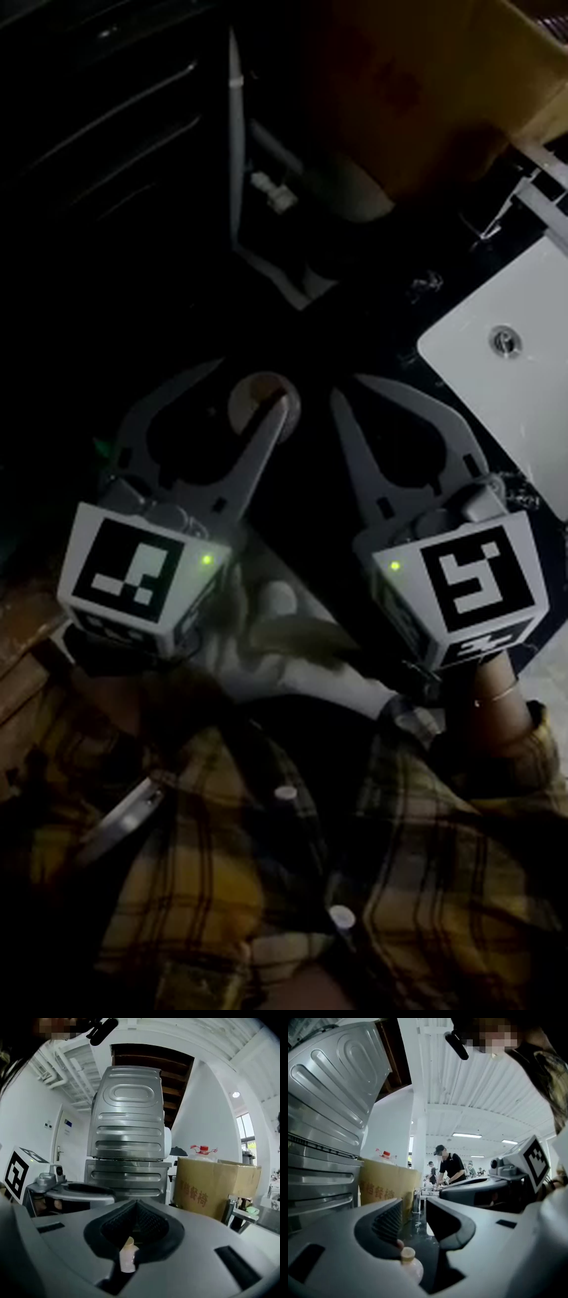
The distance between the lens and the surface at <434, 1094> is 1.6m.
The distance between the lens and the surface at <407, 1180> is 0.6m.
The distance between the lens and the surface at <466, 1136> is 3.0m.
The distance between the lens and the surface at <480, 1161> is 4.4m.
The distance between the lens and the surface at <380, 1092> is 1.1m.
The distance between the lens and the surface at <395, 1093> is 1.3m.
